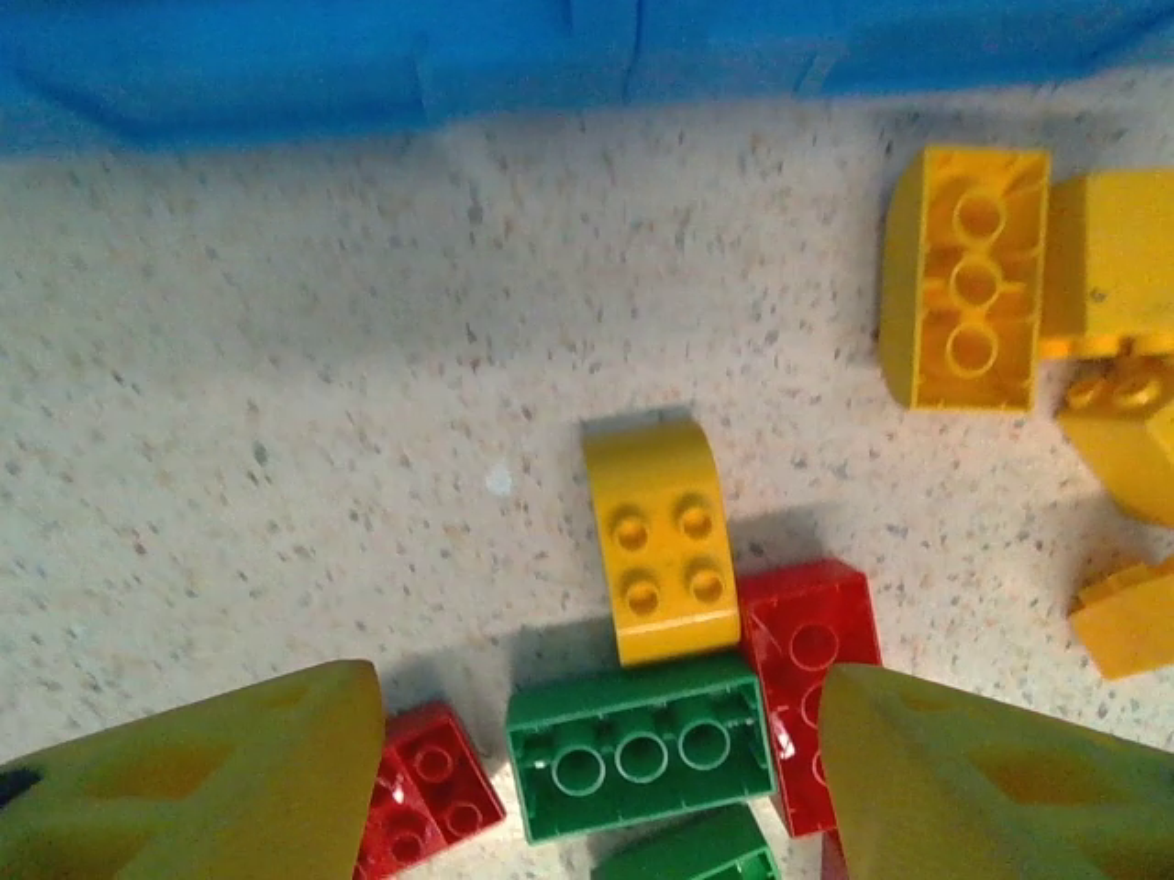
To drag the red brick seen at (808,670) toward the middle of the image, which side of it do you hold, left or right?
left
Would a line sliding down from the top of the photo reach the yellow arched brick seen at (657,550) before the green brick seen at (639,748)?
yes
